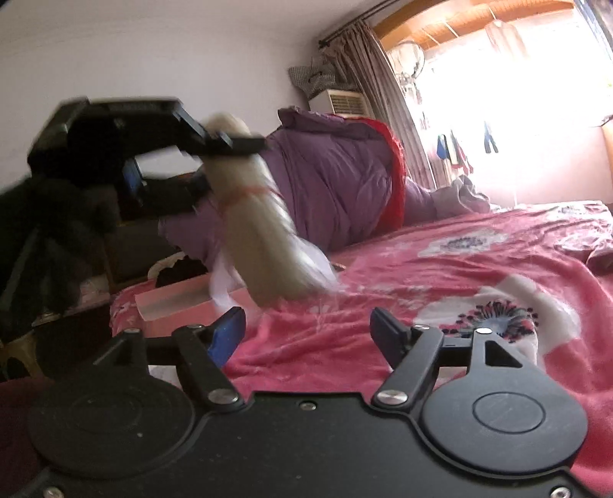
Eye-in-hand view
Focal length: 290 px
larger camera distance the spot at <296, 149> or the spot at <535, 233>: the spot at <296, 149>
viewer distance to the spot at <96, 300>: 1.093 meters
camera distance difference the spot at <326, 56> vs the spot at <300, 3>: 0.663 meters
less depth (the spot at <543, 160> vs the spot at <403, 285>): the spot at <403, 285>
